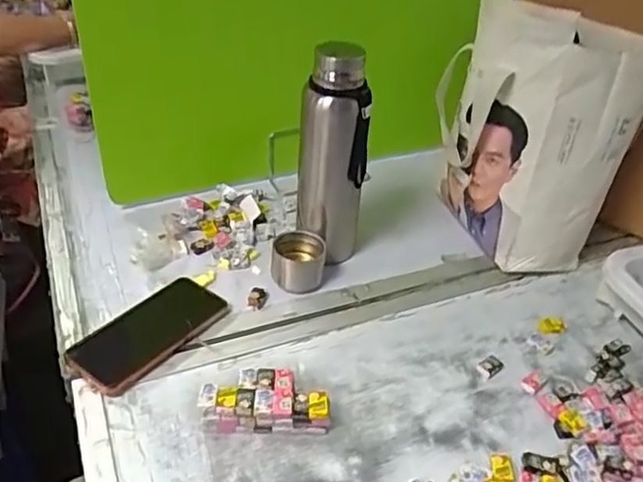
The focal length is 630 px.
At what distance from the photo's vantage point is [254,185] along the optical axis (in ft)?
2.925

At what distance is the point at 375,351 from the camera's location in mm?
670

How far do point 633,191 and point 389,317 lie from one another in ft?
1.244

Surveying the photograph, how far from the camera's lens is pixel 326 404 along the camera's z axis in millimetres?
574

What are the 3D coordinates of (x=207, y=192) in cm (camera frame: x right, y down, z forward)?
(-15.8, -6.8, 86.7)

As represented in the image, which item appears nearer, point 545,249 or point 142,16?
point 142,16

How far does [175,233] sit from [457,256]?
0.361m

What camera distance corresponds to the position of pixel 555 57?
654 mm

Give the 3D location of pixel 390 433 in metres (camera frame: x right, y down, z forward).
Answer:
(0.065, 0.181, 0.588)

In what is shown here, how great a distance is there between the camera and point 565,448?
1.893ft

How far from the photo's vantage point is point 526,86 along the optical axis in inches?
26.48

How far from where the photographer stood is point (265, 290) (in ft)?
2.383

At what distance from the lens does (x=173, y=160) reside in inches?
33.20

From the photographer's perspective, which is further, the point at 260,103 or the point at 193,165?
the point at 193,165

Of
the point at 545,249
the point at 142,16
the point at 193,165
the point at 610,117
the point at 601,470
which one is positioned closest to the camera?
the point at 142,16

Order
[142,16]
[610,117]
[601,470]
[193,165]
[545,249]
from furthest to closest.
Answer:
1. [193,165]
2. [545,249]
3. [610,117]
4. [601,470]
5. [142,16]

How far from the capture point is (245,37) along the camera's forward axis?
0.580 metres

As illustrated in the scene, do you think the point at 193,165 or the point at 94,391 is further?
the point at 193,165

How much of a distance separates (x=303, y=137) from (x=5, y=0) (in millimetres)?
869

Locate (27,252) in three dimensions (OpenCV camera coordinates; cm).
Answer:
(-74.3, 2.9, 158.0)

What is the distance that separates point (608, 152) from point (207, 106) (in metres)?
0.458

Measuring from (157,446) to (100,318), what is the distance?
0.179 m

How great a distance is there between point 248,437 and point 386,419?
132mm
